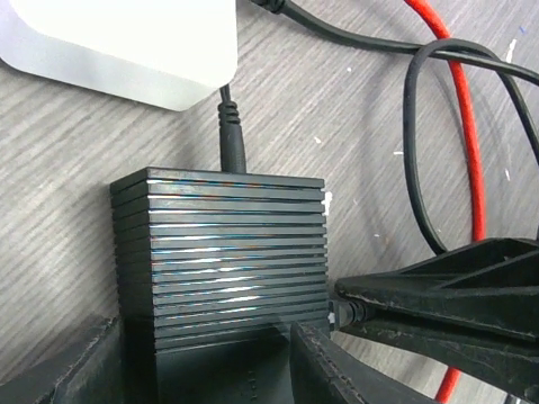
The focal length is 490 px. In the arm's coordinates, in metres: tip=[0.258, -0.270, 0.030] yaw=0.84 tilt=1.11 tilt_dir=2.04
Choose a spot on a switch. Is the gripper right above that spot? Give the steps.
Switch: at (223, 270)
Where the gripper would land: (207, 331)
Error right in the image ≈ -0.003 m
Error up in the image ≈ 0.018 m
Image right, in the arm's axes = (cos(yaw), sin(yaw)) = (cos(0.84), sin(0.84)) = (0.667, 0.745)
Image up, in the arm's axes = (-sin(yaw), cos(yaw)) = (-0.745, 0.667)
Move = error right × image right + error up × image up = -0.003 × (0.667, 0.745) + 0.018 × (-0.745, 0.667) = (-0.015, 0.010) m
Target = tip + move = (0.258, -0.270) + (-0.015, 0.010) = (0.243, -0.260) m
Length of the move = √((-0.015)² + 0.010²) = 0.018 m
Lined up (within 0.02 m)? 0.018 < 0.02, so yes
